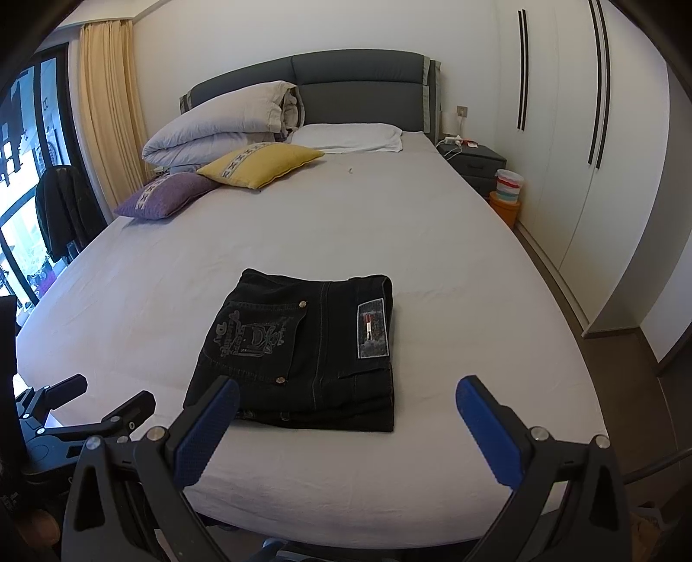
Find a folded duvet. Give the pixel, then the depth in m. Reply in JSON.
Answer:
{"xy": [225, 126], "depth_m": 1.151}

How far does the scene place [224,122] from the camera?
44.76 inches

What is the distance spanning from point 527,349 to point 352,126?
5.378 ft

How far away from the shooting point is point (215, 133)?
1.197 meters

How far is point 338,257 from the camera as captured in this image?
0.559 m

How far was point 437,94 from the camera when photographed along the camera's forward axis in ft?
4.876

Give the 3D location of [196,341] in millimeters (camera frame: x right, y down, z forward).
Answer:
(-260, 73, 408)

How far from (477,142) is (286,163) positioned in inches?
68.03

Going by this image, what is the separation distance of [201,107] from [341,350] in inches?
68.03

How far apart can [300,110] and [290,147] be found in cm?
78.6

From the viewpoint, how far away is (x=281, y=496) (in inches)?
9.41

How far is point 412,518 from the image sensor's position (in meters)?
0.214

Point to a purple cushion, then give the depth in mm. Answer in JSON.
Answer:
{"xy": [167, 195], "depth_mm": 817}

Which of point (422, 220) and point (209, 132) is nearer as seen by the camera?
point (422, 220)

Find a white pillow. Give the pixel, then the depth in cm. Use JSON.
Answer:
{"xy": [348, 137], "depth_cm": 137.1}

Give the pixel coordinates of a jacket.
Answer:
(65, 208)

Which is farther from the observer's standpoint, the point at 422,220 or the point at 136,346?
the point at 422,220

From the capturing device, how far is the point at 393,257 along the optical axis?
1.812 ft

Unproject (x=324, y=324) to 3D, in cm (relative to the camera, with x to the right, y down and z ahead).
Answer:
(-3.2, 3.8, 40.4)

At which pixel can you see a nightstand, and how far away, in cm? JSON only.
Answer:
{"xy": [474, 162], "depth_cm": 154.2}

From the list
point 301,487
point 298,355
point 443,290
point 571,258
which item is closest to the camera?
point 301,487

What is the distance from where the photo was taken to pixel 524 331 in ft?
1.278

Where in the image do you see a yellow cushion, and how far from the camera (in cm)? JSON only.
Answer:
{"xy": [260, 164], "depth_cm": 91.9}
